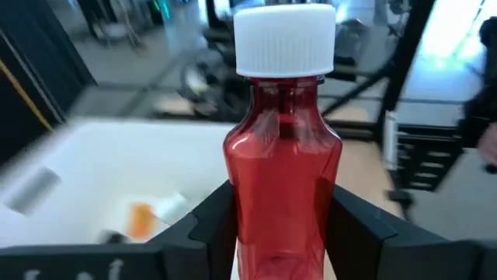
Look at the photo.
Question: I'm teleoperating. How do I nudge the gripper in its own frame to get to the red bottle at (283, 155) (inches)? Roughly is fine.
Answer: right 0 in, up 1 in, back 1 in

